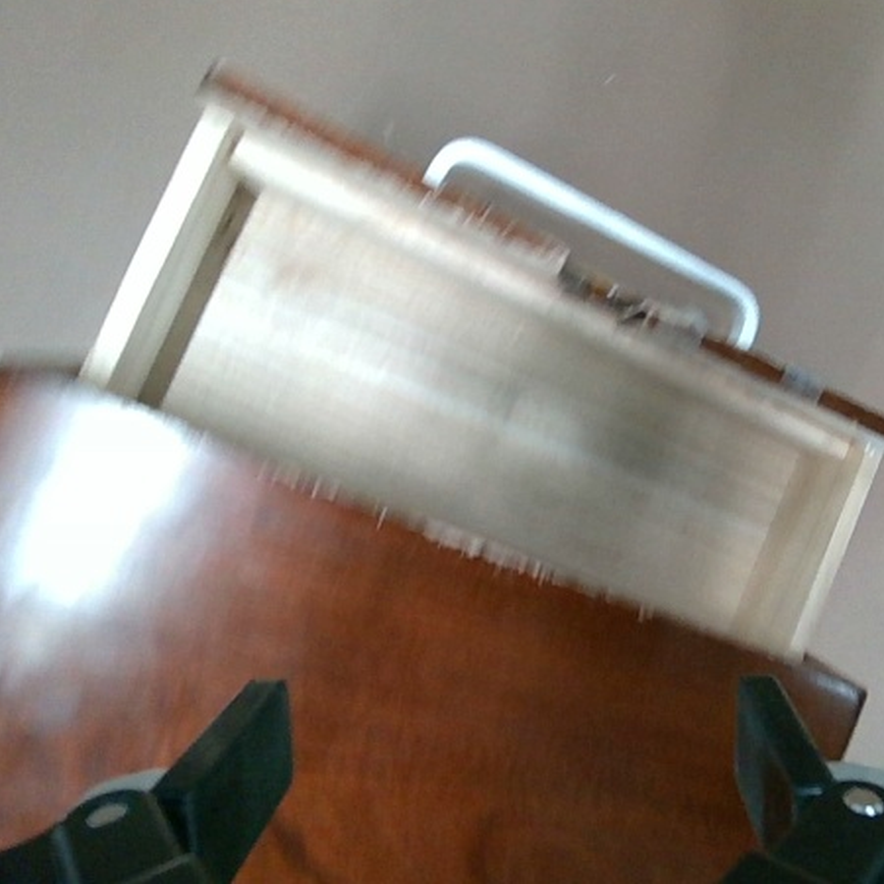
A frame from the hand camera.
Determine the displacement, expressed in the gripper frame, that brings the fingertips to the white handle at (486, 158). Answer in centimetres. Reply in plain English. 3.3 cm left, 19.7 cm up and 32.3 cm forward to get there.
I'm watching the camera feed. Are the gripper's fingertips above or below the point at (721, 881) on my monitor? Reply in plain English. In the picture, the gripper's fingertips are above the point at (721, 881).
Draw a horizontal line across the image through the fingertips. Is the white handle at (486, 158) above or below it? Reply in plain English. The white handle at (486, 158) appears above the fingertips in the image.
